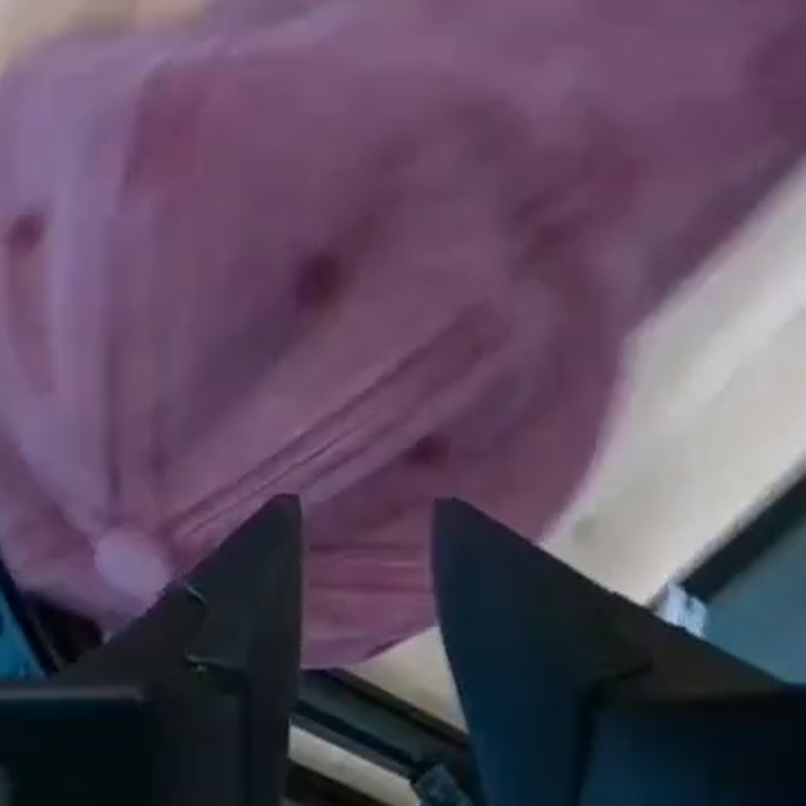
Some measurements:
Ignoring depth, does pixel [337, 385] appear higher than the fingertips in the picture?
yes
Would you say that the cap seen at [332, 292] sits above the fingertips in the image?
yes
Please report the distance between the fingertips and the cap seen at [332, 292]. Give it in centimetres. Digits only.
5.2
